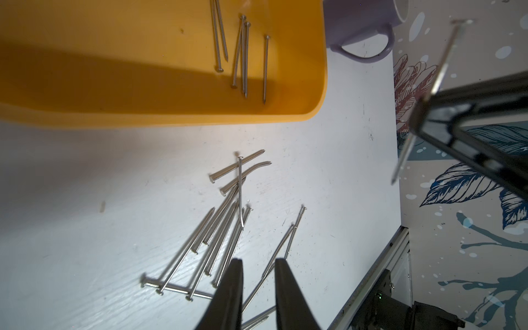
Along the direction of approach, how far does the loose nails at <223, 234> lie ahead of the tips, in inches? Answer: The loose nails at <223, 234> is 2.9 in ahead.
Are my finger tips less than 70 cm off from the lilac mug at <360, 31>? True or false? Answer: true
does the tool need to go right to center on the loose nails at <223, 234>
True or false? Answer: false
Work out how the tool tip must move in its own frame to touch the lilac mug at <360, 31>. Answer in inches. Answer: Shift 5.4 in right, 4.8 in up and 9.4 in forward.
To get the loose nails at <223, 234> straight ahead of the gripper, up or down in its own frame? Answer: Go down.
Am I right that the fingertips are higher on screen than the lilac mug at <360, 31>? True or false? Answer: False.
